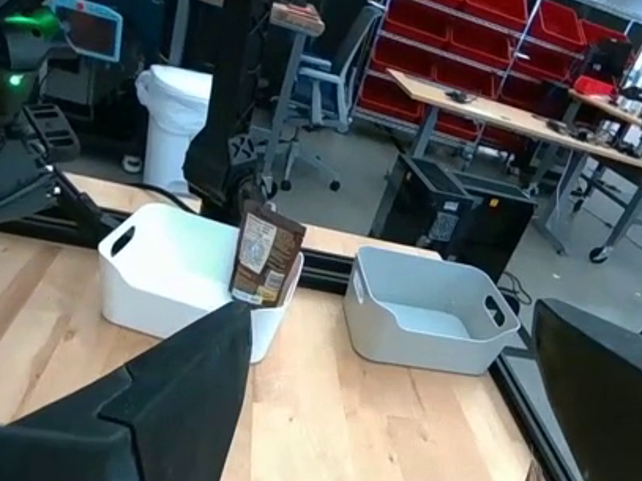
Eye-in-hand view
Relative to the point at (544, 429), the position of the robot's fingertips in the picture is higher.
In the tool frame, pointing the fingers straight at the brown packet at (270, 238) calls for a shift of 82 mm to the left and 134 mm down.
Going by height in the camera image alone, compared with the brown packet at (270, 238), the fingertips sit lower.
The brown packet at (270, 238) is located 429 mm from the end effector's fingertips.
